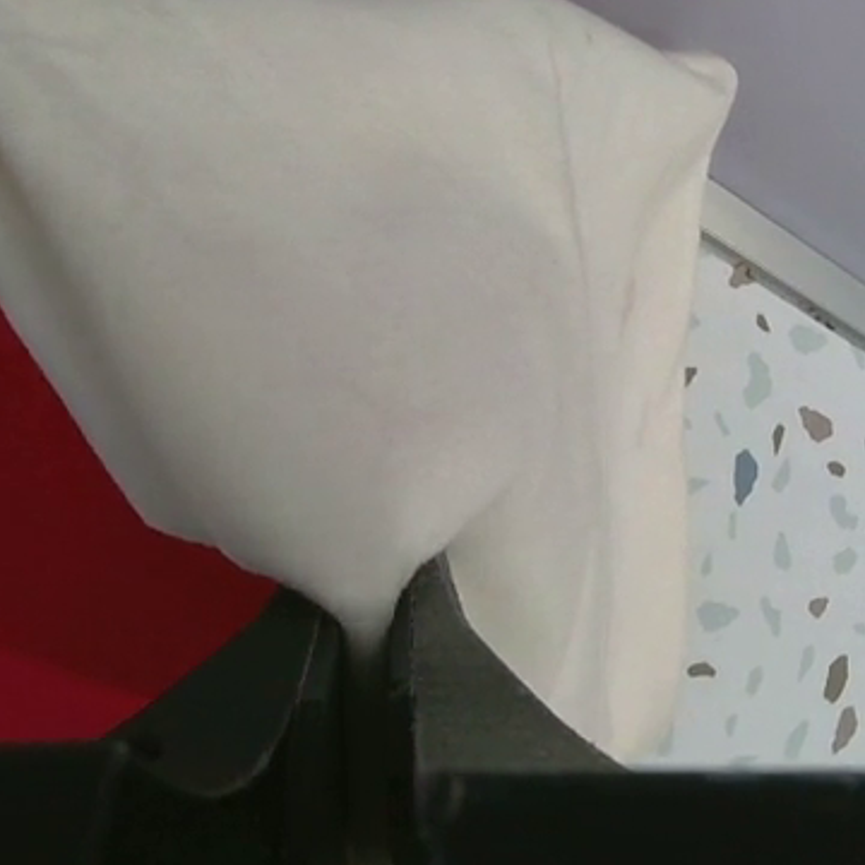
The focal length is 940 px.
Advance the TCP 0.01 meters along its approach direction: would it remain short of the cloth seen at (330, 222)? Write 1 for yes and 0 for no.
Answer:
1
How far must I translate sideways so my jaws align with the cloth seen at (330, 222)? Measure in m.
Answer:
Left: 0.006 meters.
